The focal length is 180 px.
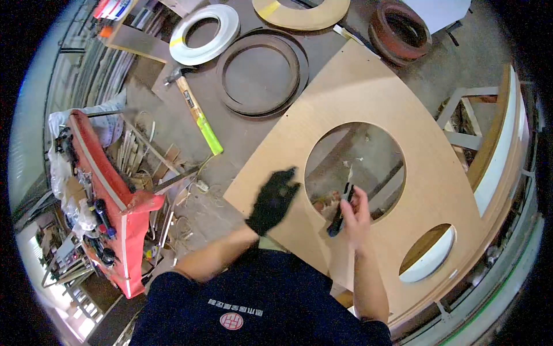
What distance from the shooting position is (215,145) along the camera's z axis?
1.567 ft

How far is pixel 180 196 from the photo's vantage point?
4.574 ft

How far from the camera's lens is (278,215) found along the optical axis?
0.380 metres

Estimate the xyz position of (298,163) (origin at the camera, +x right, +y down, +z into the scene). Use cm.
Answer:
(5.4, -2.6, 46.7)

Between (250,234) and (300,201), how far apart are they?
17.9 centimetres

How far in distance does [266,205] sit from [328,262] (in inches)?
12.37

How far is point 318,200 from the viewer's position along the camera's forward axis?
126.6cm

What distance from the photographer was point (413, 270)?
46.4 cm

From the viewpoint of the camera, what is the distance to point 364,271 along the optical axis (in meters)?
0.344

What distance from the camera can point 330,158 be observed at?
1.191 meters

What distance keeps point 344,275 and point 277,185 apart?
0.414m

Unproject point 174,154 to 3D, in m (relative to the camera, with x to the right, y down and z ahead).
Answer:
(-0.860, -0.156, 1.293)

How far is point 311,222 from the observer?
1.576 feet

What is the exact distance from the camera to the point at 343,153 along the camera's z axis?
1.207 metres

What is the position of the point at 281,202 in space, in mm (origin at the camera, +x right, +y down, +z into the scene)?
(6, 64, 379)
